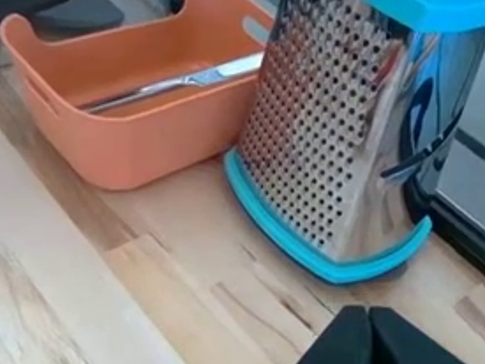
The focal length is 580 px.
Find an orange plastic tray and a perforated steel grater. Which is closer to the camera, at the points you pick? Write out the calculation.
Orange plastic tray: at (127, 144), depth ≈ 37.8 cm
Perforated steel grater: at (394, 0), depth ≈ 27.9 cm
Comparison: 27.9 < 37.8
Closer to the camera: perforated steel grater
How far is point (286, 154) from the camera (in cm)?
38.4
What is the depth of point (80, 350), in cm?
33.5
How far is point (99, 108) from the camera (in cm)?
46.0
